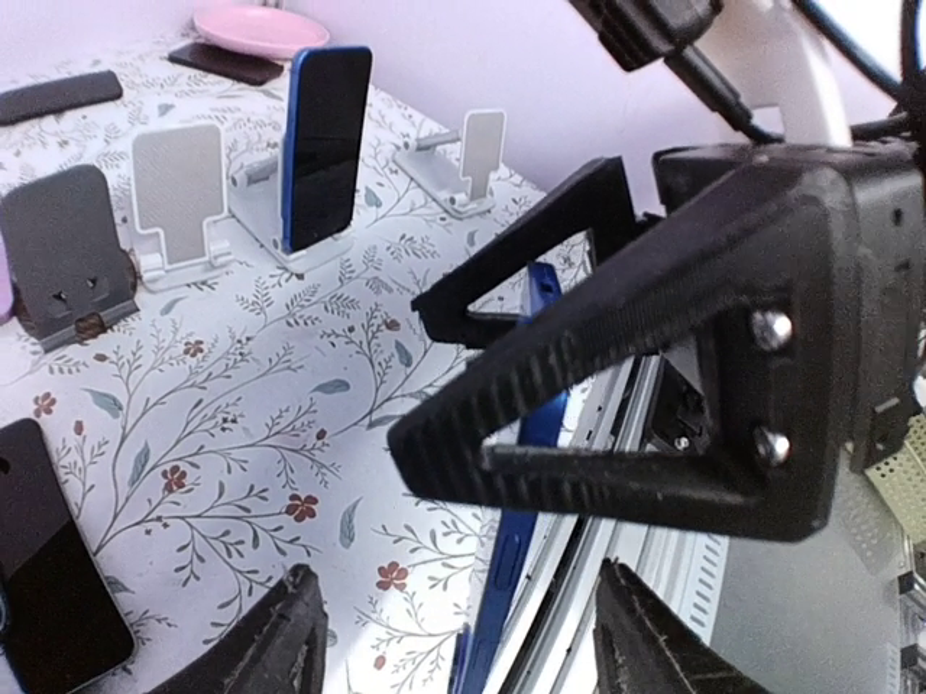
Input: Determine which is closer to the fingertips between the white phone stand at <460, 191> and the blue-edged phone at <329, 78>. Format: JSON
Output: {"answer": "blue-edged phone"}
